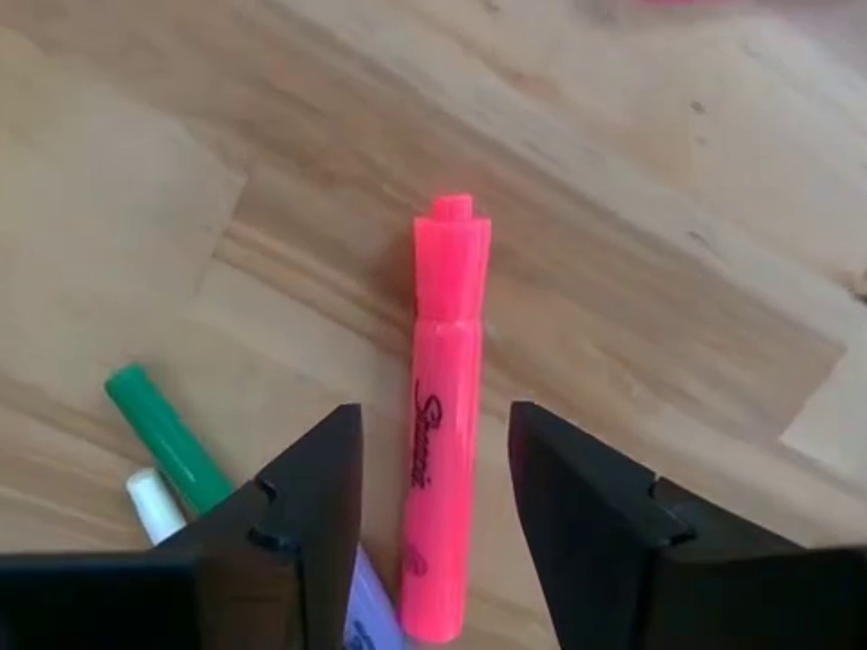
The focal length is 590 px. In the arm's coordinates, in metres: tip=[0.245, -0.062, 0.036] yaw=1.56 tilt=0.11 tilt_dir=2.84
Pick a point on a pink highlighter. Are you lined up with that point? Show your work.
Pink highlighter: at (441, 450)
Going straight down, the gripper lands at: (422, 365)
Offset right in the picture ≈ 0.004 m
Offset up in the picture ≈ -0.022 m
Picture right, in the arm's axes = (cos(yaw), sin(yaw)) = (cos(1.56), sin(1.56)) = (0.011, 1.000)
Picture up, in the arm's axes = (-sin(yaw), cos(yaw)) = (-1.000, 0.011)
Move = offset right × picture right + offset up × picture up = 0.004 × (0.011, 1.000) + (-0.022) × (-1.000, 0.011) = (0.022, 0.004) m
New position = tip + move = (0.245, -0.062) + (0.022, 0.004) = (0.267, -0.058) m
Length of the move = √(0.022² + 0.004²) = 0.022 m
Lined up (within 0.02 m)? 0.022 ≥ 0.02, so no
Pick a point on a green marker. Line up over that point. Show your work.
Green marker: at (167, 443)
Going straight down, the gripper lands at: (422, 365)
Offset right in the picture ≈ -0.065 m
Offset up in the picture ≈ -0.021 m
Picture right, in the arm's axes = (cos(yaw), sin(yaw)) = (cos(1.56), sin(1.56)) = (0.011, 1.000)
Picture up, in the arm's axes = (-sin(yaw), cos(yaw)) = (-1.000, 0.011)
Move = offset right × picture right + offset up × picture up = -0.065 × (0.011, 1.000) + (-0.021) × (-1.000, 0.011) = (0.020, -0.065) m
New position = tip + move = (0.245, -0.062) + (0.020, -0.065) = (0.265, -0.127) m
Length of the move = √(0.020² + (-0.065)²) = 0.068 m
Lined up before moving (within 0.02 m)? 0.068 ≥ 0.02, so no
